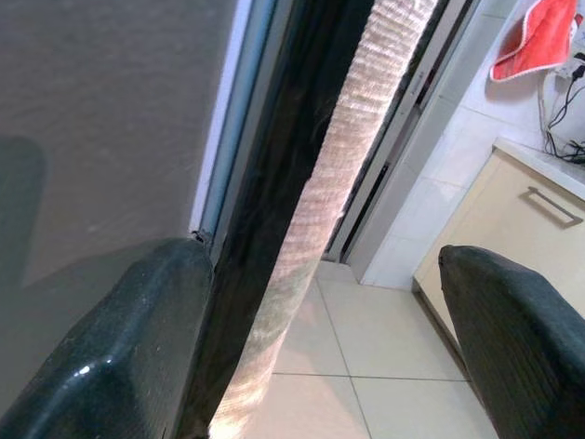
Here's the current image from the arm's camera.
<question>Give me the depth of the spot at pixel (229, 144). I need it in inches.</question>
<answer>3.5</answer>
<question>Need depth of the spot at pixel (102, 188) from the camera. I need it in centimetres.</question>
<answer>8.7</answer>
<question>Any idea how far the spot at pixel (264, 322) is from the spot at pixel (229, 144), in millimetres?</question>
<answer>62</answer>
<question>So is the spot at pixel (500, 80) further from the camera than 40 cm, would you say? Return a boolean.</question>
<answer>true</answer>
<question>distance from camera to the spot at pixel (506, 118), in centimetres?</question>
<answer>112.1</answer>
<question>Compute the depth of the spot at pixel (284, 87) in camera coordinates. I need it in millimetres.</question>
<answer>76</answer>
